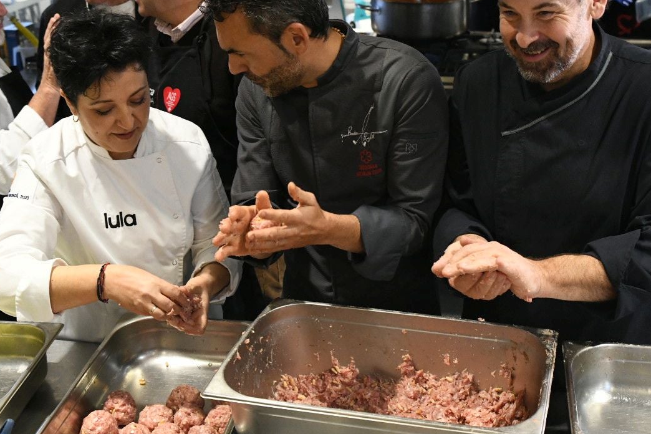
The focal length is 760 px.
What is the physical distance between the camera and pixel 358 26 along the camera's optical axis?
5.67m

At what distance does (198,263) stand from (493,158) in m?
0.82

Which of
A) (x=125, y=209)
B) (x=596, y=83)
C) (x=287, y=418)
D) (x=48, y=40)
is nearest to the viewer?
(x=287, y=418)

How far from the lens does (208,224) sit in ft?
6.86

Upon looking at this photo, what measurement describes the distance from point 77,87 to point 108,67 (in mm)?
90

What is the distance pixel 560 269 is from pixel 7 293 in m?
1.28

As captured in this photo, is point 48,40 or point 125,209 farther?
point 48,40

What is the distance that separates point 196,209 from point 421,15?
1.57 meters

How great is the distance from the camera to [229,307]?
2.49m

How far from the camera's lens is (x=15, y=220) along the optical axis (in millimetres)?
1883

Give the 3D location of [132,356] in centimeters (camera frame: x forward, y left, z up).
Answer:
(190, 48, -35)

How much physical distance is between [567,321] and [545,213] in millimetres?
292

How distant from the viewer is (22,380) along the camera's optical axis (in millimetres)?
1687

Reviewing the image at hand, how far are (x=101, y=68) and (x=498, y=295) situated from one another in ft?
3.46

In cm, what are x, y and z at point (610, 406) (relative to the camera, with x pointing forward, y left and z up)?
(160, -60, -40)

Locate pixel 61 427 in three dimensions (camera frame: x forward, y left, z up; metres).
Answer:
(1.61, 0.55, -0.44)

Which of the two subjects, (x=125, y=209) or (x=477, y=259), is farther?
(x=125, y=209)

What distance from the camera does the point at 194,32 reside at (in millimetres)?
2472

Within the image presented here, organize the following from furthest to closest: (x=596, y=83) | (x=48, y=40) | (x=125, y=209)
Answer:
(x=48, y=40) > (x=125, y=209) > (x=596, y=83)

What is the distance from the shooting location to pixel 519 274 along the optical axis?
1554 millimetres

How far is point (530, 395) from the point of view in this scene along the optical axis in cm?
158

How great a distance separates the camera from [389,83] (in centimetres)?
188

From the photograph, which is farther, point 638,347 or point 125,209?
point 125,209
